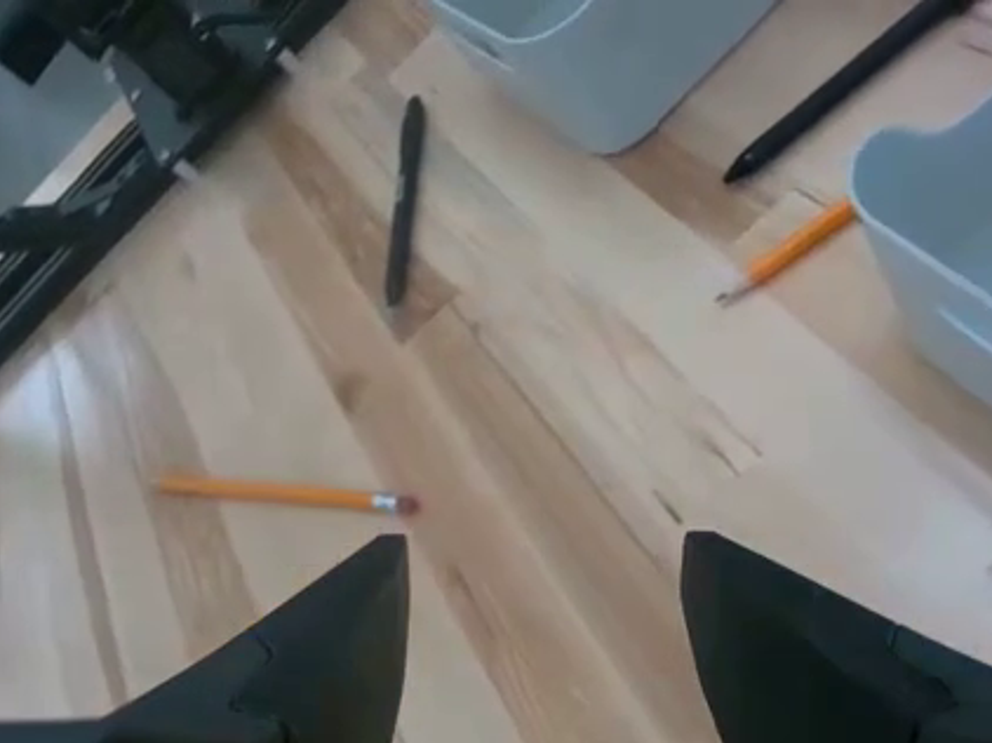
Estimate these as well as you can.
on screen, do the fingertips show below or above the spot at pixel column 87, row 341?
In the picture, the fingertips are below the spot at pixel column 87, row 341.
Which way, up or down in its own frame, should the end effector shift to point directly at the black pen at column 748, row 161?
Go up.
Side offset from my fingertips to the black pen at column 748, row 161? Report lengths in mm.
Close to 102 millimetres to the right.
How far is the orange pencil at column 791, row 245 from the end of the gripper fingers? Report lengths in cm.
The orange pencil at column 791, row 245 is 23 centimetres away.
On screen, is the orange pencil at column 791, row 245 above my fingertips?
Yes.
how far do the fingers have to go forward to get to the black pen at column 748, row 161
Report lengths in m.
That'd be 0.23 metres.
